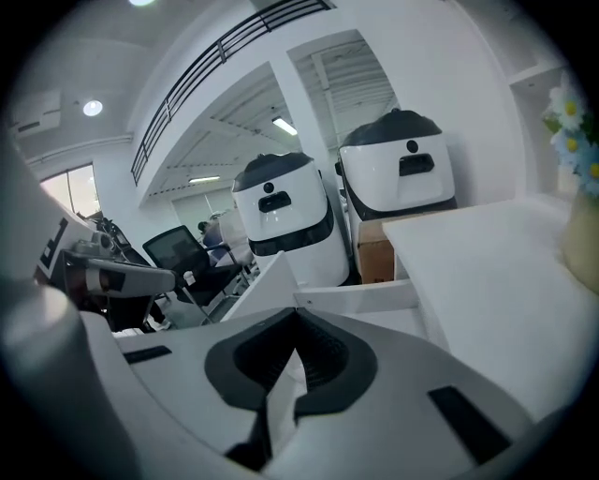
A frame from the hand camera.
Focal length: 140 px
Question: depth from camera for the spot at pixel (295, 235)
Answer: about 0.74 m

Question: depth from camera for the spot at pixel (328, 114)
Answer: about 3.00 m

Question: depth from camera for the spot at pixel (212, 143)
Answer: about 2.70 m

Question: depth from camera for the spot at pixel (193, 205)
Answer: about 4.90 m

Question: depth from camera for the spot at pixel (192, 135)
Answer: about 1.74 m

